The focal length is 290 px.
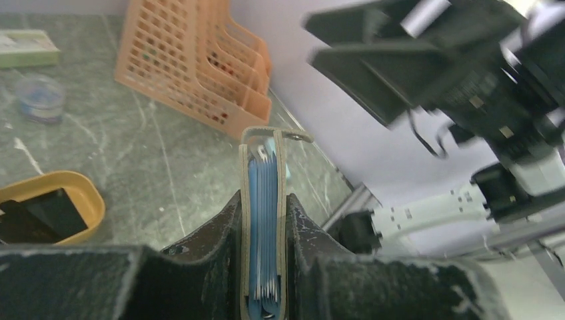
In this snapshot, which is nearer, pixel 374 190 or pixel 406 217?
pixel 406 217

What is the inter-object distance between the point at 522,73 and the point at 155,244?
511 millimetres

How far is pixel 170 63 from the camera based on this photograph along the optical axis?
0.55 m

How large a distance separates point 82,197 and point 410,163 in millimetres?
730

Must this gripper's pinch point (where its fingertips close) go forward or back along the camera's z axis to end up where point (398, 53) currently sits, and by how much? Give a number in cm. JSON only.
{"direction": "forward", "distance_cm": 4.0}

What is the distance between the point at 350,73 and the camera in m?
0.20

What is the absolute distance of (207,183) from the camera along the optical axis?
582 mm

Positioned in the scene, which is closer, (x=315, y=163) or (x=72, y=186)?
(x=72, y=186)

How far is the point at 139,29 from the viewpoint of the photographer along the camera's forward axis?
1.662 ft

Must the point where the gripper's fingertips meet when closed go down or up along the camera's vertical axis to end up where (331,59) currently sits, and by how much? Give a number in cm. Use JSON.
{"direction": "up", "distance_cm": 8.8}

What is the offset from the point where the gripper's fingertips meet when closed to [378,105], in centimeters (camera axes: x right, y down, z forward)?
(7.9, -6.0, 6.7)

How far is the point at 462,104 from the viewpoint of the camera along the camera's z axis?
0.788 ft

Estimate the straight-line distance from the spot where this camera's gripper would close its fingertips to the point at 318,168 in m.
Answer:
0.67

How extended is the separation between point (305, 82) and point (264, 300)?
2.680 feet

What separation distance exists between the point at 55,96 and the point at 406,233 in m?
0.65

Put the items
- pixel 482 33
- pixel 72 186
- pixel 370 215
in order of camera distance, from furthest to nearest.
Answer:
pixel 370 215
pixel 72 186
pixel 482 33

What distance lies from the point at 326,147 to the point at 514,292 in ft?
2.42

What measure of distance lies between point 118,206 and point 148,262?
50.3cm

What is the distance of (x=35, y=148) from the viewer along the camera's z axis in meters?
0.45

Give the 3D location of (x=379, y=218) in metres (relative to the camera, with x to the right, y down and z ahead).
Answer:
(0.187, 0.108, 0.549)

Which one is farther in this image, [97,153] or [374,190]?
[374,190]

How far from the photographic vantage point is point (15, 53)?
0.47 meters

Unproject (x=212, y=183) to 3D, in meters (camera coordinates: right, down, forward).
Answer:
(-0.141, 0.044, 0.588)

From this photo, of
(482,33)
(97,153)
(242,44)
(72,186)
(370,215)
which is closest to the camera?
(482,33)

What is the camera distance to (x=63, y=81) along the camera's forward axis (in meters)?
0.53

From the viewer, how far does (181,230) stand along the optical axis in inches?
19.76

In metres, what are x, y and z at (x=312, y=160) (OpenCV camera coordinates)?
(0.087, -0.004, 0.812)
